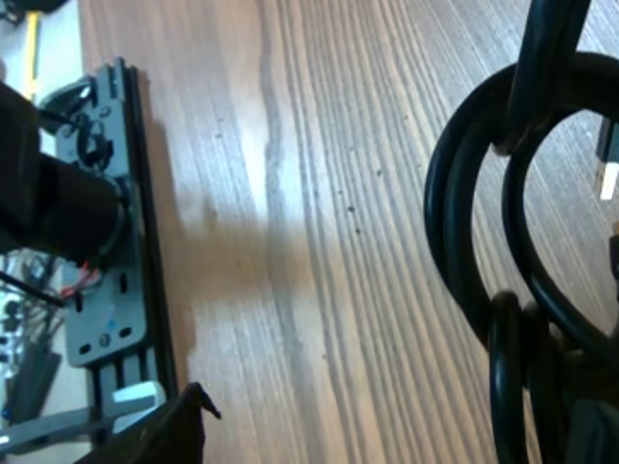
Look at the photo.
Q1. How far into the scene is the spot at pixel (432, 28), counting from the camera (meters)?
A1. 0.370

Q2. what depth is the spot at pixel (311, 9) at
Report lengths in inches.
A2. 16.7

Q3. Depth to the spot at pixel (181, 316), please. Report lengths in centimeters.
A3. 40.2

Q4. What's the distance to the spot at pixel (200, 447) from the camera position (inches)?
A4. 3.9

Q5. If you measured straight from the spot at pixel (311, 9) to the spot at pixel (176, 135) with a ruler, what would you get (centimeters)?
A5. 14.4

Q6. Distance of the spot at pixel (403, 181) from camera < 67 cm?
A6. Yes

